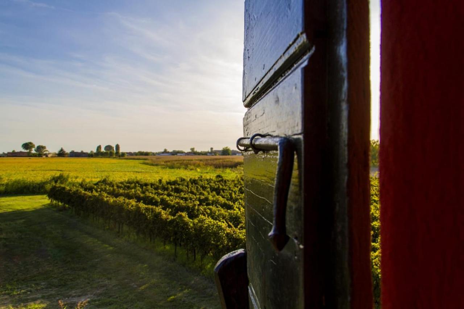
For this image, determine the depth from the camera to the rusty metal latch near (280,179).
389 millimeters

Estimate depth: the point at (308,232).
376 millimeters

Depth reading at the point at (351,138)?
359 millimeters

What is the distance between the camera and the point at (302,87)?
382 millimeters

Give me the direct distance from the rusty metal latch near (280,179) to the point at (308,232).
61 millimeters

